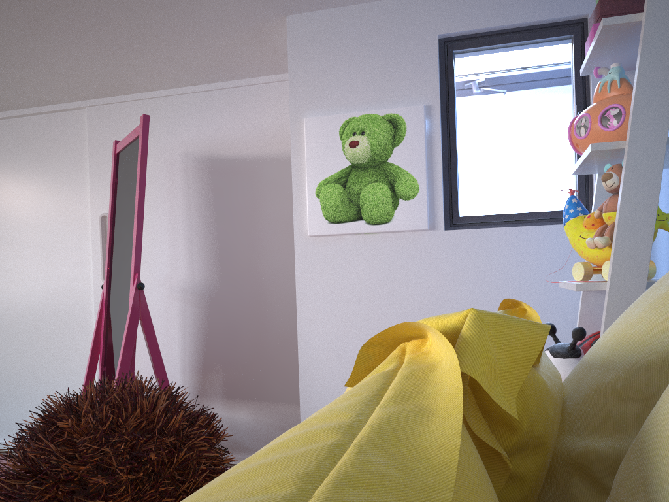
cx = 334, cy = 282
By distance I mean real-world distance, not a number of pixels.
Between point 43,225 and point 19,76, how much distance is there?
73cm

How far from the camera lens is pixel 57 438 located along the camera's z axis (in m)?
0.41

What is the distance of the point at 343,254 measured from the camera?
2.15m

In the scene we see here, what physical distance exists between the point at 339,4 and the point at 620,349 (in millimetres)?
1908

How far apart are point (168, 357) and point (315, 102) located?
140 cm

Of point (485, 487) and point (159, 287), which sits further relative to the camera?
point (159, 287)

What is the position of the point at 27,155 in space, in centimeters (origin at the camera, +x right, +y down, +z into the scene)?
(-158, -66, 299)

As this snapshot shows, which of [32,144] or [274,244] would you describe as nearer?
[274,244]

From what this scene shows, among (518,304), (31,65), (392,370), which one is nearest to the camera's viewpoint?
(392,370)

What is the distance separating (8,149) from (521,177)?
258cm

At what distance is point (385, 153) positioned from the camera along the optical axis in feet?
6.83

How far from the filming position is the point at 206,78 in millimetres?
2624

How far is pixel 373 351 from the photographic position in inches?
20.4

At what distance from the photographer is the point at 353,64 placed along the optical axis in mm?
2124

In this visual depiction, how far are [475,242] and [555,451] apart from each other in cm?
152

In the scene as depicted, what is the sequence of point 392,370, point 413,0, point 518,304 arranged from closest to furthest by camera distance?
point 392,370, point 518,304, point 413,0

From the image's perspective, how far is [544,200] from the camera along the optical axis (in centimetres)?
201

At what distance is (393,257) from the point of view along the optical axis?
210 cm

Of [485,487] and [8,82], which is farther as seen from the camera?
[8,82]

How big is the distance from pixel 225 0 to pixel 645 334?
79.9 inches

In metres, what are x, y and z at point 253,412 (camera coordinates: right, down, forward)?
(-0.37, 0.60, 2.65)

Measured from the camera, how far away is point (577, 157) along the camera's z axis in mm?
1962

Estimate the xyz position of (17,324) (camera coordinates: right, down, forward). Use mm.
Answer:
(-1658, 218, 3023)
